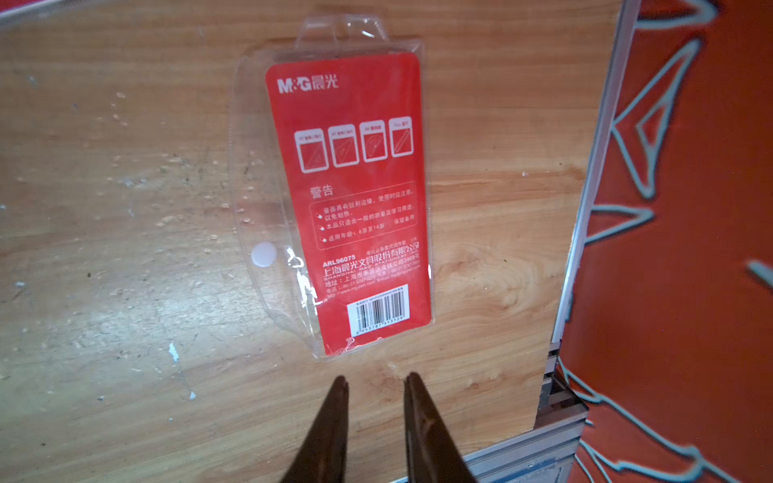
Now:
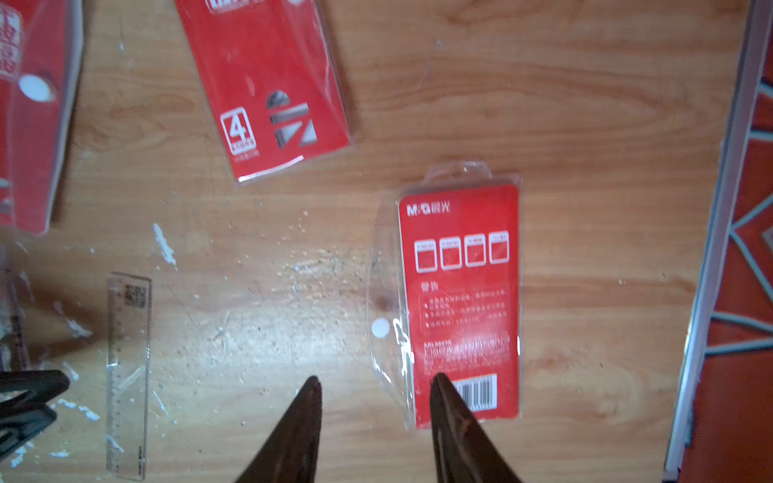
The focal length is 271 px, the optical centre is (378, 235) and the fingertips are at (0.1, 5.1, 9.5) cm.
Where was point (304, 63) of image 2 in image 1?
out of view
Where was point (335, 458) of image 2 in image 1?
[241, 406]
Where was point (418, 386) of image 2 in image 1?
[322, 311]
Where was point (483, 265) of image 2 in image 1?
[385, 159]
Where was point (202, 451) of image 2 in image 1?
[47, 443]
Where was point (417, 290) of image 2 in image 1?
[306, 197]
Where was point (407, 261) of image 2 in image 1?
[287, 159]
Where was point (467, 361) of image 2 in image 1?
[375, 275]
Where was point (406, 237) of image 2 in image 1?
[281, 125]
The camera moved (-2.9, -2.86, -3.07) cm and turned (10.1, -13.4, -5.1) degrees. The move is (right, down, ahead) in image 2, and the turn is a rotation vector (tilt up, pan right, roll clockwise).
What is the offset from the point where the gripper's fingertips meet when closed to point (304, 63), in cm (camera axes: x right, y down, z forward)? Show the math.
Same point in image 1: out of view, so can't triangulate
Estimated depth ~ 16.0 cm
Right of the camera ~ -4.4 cm
Down from the camera ~ -9.5 cm
Offset = (right, down, depth) - fingertips = (-4.4, -9.5, 16.0) - (0.1, 5.1, 9.5) = (-4.5, -14.6, 6.5) cm
Between the fingers? no
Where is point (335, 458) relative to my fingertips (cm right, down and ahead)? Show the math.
Same point in image 1: (241, 406)
Lens distortion: small
Corrected for the turn = (241, 406) rotated by (-10.1, 13.4, 5.1) degrees = (285, 449)
Parallax in x = 285 - 335 = -50 px
Pixels from centre = 285 - 378 = -93 px
Depth = (focal length * move right - pixels from centre * move ahead) / parallax = (271 * (-2.9) - (-93) * (-3.07)) / (-50) = (-785.9 - 285.51) / (-50) = -1071.41 / (-50) = 21.4 cm
Right of the camera ~ -3.3 cm
Down from the camera ~ 16.5 cm
Offset = (right, down, depth) - fingertips = (-3.3, 16.5, 21.4) - (0.1, 5.1, 9.5) = (-3.4, 11.4, 11.9) cm
Between the fingers? no
